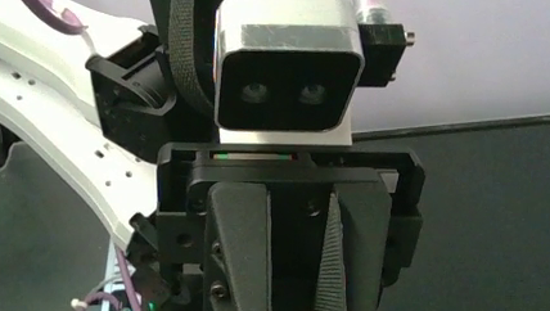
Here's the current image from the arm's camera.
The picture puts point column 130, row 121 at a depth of 32 centimeters.
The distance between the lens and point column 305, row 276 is 22 centimeters.
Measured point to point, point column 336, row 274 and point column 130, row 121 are 18 centimeters apart.
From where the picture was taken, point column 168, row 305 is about 46 centimeters away.
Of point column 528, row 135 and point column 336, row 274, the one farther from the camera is point column 528, row 135.
